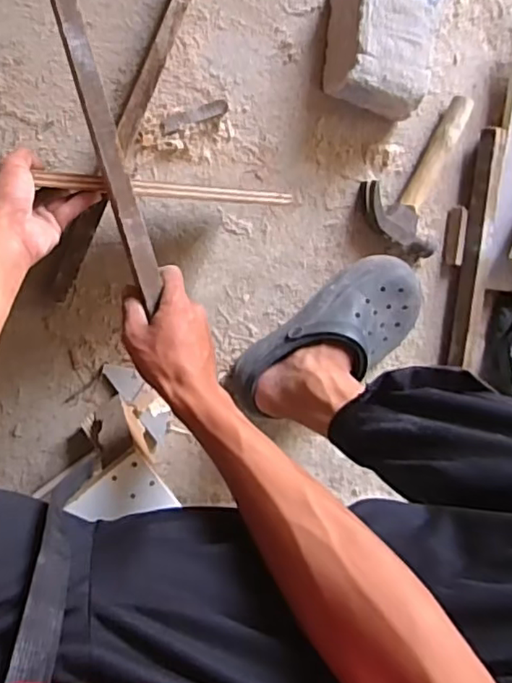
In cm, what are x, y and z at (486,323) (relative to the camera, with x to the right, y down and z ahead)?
(30.9, -4.1, 89.8)

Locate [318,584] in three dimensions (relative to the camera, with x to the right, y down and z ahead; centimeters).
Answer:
(3.1, 14.4, 40.6)

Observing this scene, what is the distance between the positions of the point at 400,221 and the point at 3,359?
1.783 ft

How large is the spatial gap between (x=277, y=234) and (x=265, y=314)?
0.108 m

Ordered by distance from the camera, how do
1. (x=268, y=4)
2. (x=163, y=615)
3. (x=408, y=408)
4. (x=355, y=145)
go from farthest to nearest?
(x=355, y=145) > (x=268, y=4) > (x=408, y=408) > (x=163, y=615)

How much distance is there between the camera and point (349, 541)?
0.418 metres

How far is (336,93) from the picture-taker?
0.736 m

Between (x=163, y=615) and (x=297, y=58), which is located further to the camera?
(x=297, y=58)

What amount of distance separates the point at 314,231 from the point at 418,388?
26.6 centimetres

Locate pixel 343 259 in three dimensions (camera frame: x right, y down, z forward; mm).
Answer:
(110, -121, 814)

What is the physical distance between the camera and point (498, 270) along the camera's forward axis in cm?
86.8

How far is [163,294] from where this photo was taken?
0.519 m

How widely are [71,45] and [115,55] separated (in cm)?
22.3

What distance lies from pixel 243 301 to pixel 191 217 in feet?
0.437

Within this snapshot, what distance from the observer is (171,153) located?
706mm

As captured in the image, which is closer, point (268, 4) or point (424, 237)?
point (268, 4)

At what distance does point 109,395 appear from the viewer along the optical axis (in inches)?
29.27

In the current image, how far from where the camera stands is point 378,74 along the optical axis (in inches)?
27.63

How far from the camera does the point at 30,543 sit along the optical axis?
429 millimetres

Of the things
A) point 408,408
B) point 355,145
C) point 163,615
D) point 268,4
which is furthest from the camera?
point 355,145

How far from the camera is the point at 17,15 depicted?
0.612 meters

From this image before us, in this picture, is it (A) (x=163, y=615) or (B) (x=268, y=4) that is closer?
(A) (x=163, y=615)
